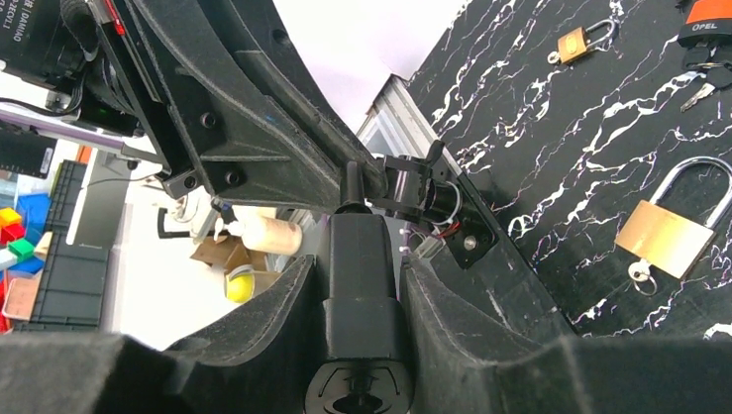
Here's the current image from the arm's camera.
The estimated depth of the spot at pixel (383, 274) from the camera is 0.115 meters.
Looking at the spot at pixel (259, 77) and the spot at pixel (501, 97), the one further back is the spot at pixel (501, 97).
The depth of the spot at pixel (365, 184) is 0.171 meters.
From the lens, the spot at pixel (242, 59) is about 0.178 meters away.
